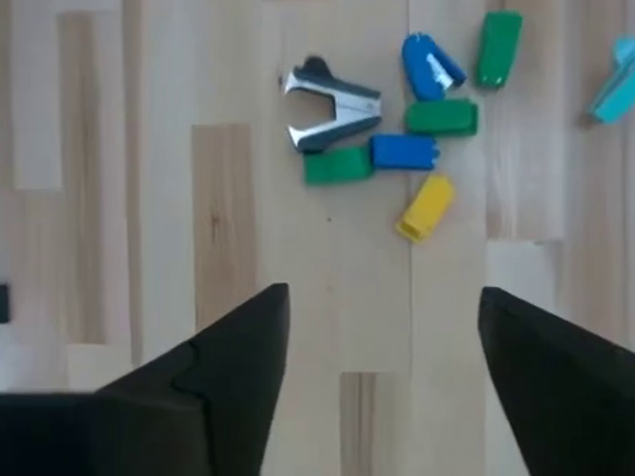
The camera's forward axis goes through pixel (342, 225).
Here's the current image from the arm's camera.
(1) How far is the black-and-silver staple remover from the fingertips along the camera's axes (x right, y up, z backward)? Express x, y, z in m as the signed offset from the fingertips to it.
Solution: [-0.003, 0.090, -0.149]
